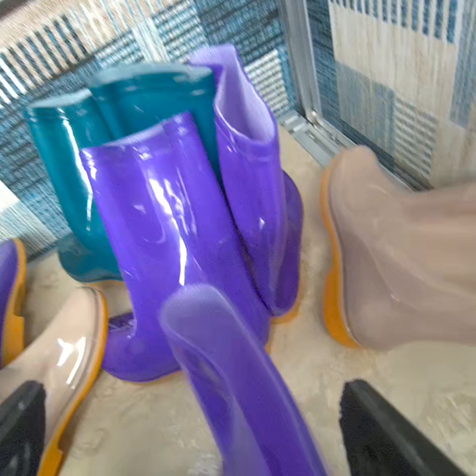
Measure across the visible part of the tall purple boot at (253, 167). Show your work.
Actual size ≈ 28.1 cm
Edges: (215, 46), (296, 300)
Apparent size = sqrt((296 - 215)^2 + (300 - 46)^2) = 267 px
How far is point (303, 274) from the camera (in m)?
0.45
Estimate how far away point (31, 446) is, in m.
0.09
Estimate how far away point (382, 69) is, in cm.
44.5
